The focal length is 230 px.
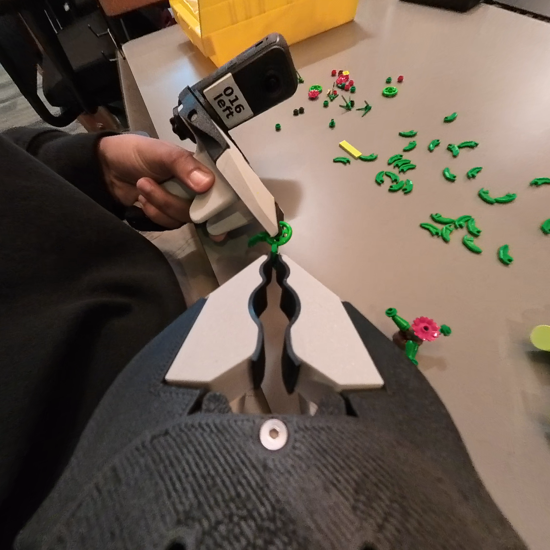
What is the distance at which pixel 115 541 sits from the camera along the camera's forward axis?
0.122ft

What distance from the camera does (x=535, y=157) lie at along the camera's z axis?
9.20 inches

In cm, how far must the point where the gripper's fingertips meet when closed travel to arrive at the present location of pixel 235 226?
5.5

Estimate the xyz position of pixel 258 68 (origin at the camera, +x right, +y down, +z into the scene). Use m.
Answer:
(-0.014, -0.175, 0.196)

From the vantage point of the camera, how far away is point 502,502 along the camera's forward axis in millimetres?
130

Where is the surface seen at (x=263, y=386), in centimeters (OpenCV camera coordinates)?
(-0.8, 8.3, 17.2)

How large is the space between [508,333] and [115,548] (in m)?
0.234

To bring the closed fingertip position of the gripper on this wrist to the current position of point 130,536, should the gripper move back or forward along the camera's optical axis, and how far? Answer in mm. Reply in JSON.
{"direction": "back", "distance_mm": 115}

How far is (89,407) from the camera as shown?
15.5 cm

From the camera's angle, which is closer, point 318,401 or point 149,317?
point 318,401

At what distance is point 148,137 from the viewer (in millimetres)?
188

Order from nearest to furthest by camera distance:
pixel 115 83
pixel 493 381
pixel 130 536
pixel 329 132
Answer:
pixel 130 536
pixel 493 381
pixel 329 132
pixel 115 83

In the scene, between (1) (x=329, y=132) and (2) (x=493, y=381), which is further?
(1) (x=329, y=132)

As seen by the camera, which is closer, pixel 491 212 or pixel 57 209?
pixel 57 209

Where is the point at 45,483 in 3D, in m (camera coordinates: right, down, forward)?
(-0.130, 0.118, 0.131)

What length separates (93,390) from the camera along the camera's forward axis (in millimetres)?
159

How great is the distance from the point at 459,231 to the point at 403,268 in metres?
0.065

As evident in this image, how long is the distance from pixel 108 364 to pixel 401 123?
1.279 feet

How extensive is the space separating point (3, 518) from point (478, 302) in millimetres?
315

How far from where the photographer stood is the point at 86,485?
1.80 inches

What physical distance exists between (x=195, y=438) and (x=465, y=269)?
0.230m

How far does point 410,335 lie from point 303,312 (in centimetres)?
10.8

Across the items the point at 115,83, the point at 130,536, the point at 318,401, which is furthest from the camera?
the point at 115,83

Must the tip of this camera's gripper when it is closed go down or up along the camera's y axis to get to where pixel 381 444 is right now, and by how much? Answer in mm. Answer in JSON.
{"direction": "down", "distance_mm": 50}

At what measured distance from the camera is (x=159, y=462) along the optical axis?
0.150ft

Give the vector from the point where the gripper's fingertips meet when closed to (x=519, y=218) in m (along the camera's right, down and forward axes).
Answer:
(0.219, -0.036, 0.054)

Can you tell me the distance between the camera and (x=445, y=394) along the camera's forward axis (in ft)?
0.511
